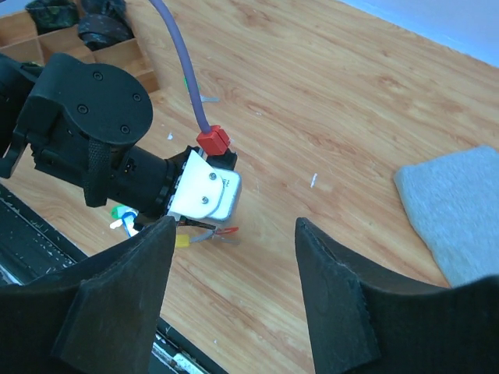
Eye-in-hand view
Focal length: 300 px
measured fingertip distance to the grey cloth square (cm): 43.5
